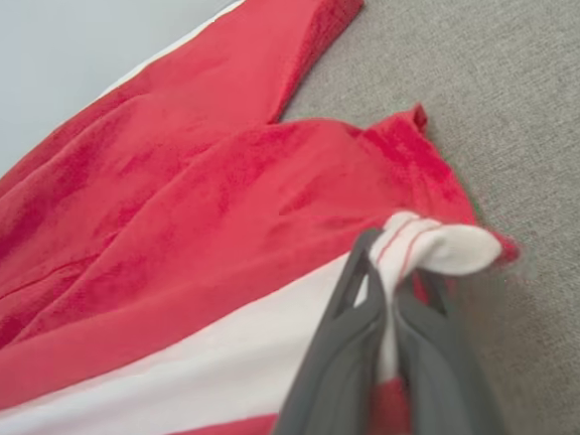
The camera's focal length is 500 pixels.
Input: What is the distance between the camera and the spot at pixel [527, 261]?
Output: approx. 138 mm
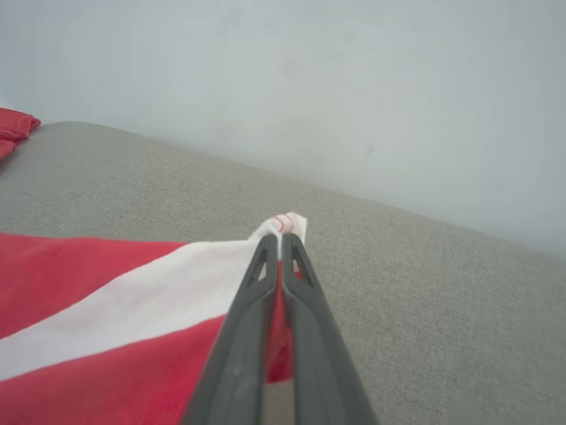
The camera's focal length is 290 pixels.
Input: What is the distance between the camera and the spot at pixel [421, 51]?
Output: approx. 357 mm
